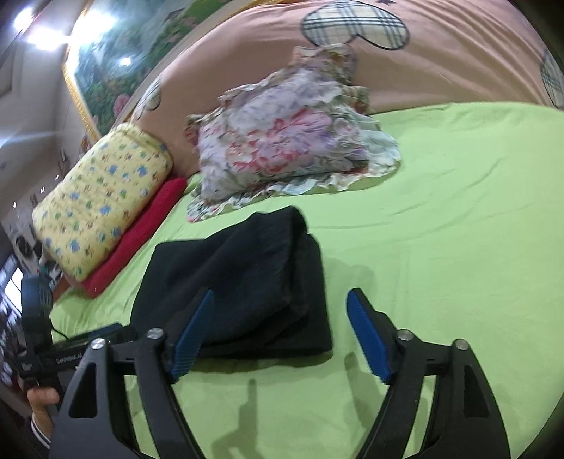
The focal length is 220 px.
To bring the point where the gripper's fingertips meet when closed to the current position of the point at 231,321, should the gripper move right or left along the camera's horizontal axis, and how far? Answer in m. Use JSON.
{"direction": "left", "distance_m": 0.039}

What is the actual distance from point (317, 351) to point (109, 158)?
0.747 m

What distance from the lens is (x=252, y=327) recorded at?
14.8cm

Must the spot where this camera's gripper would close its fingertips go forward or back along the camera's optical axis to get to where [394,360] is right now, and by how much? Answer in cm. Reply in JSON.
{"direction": "back", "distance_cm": 6.8}

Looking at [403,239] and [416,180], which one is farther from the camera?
[416,180]

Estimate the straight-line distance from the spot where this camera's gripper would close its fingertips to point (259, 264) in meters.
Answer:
0.049

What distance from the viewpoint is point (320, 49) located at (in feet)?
0.941

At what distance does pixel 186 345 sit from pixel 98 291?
0.572 metres

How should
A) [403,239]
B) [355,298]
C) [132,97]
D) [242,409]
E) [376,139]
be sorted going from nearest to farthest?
[355,298] < [242,409] < [403,239] < [376,139] < [132,97]

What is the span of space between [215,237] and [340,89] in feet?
1.050

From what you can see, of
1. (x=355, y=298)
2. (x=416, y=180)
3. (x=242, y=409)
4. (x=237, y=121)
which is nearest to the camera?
(x=355, y=298)

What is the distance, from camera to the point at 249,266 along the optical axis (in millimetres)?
177

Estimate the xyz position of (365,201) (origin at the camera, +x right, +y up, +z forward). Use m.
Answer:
(0.114, 0.041, 0.270)

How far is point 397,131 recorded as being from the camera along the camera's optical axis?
312 millimetres

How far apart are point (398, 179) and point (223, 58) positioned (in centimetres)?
42.9

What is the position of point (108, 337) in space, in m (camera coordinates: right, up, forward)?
(-0.179, -0.109, 0.152)

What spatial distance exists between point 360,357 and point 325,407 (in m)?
0.048

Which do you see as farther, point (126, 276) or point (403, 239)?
point (126, 276)

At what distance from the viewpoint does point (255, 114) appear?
0.357 meters

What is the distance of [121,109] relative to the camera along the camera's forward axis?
799 millimetres

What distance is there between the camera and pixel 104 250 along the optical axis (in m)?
0.447

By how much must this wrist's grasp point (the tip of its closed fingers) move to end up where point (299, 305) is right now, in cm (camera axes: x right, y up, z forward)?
(1.3, -1.5, 1.9)

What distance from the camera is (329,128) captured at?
0.311 m

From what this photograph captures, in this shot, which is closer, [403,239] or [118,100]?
[403,239]

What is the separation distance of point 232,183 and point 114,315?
0.376 meters

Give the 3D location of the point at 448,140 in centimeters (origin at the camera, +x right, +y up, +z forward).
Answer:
(26.9, 14.7, 24.5)

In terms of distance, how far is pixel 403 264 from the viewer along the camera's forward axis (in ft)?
0.580
